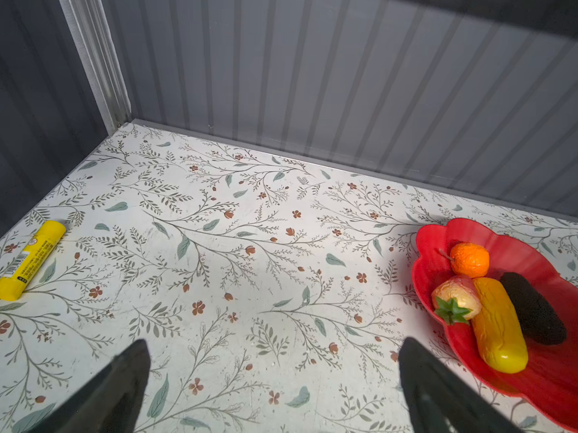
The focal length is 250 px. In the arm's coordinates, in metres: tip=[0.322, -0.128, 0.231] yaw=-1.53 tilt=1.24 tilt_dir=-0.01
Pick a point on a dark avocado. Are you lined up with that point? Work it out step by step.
Dark avocado: pixel (540, 323)
Where the gripper would land, going straight down: (240, 426)
Error right in the picture ≈ 0.367 m
Error up in the picture ≈ 0.088 m
Picture right, in the arm's axes = (cos(yaw), sin(yaw)) = (cos(-1.53), sin(-1.53)) = (0.041, -0.999)
Picture up, in the arm's axes = (-sin(yaw), cos(yaw)) = (0.999, 0.041)
Move = error right * picture right + error up * picture up = 0.367 * (0.041, -0.999) + 0.088 * (0.999, 0.041) = (0.103, -0.363) m
Target = tip + move = (0.322, -0.128) + (0.103, -0.363) = (0.425, -0.491) m
Distance to move = sqrt(0.103^2 + (-0.363)^2) = 0.377 m
Lined up (within 0.02 m)? 0.377 >= 0.02, so no
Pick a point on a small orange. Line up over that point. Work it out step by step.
Small orange: pixel (468, 254)
Where the gripper would land, going straight down: (240, 426)
Error right in the picture ≈ 0.316 m
Error up in the picture ≈ 0.177 m
Picture right, in the arm's axes = (cos(yaw), sin(yaw)) = (cos(-1.53), sin(-1.53)) = (0.041, -0.999)
Picture up, in the arm's axes = (-sin(yaw), cos(yaw)) = (0.999, 0.041)
Move = error right * picture right + error up * picture up = 0.316 * (0.041, -0.999) + 0.177 * (0.999, 0.041) = (0.190, -0.308) m
Target = tip + move = (0.322, -0.128) + (0.190, -0.308) = (0.512, -0.436) m
Distance to move = sqrt(0.190^2 + (-0.308)^2) = 0.362 m
Lined up already (within 0.02 m)? 0.362 >= 0.02, so no
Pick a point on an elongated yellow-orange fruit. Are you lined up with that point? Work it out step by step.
Elongated yellow-orange fruit: pixel (495, 324)
Where the gripper would land, going straight down: (240, 426)
Error right in the picture ≈ 0.307 m
Error up in the picture ≈ 0.087 m
Picture right, in the arm's axes = (cos(yaw), sin(yaw)) = (cos(-1.53), sin(-1.53)) = (0.041, -0.999)
Picture up, in the arm's axes = (-sin(yaw), cos(yaw)) = (0.999, 0.041)
Move = error right * picture right + error up * picture up = 0.307 * (0.041, -0.999) + 0.087 * (0.999, 0.041) = (0.099, -0.303) m
Target = tip + move = (0.322, -0.128) + (0.099, -0.303) = (0.421, -0.431) m
Distance to move = sqrt(0.099^2 + (-0.303)^2) = 0.319 m
Lined up (within 0.02 m)? 0.319 >= 0.02, so no
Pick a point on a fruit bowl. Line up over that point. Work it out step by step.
Fruit bowl: pixel (568, 382)
Where the gripper would land, going straight down: (240, 426)
Error right in the picture ≈ 0.384 m
Error up in the picture ≈ 0.034 m
Picture right, in the arm's axes = (cos(yaw), sin(yaw)) = (cos(-1.53), sin(-1.53)) = (0.041, -0.999)
Picture up, in the arm's axes = (-sin(yaw), cos(yaw)) = (0.999, 0.041)
Move = error right * picture right + error up * picture up = 0.384 * (0.041, -0.999) + 0.034 * (0.999, 0.041) = (0.050, -0.382) m
Target = tip + move = (0.322, -0.128) + (0.050, -0.382) = (0.372, -0.510) m
Distance to move = sqrt(0.050^2 + (-0.382)^2) = 0.385 m
Lined up already (within 0.02 m)? 0.385 >= 0.02, so no
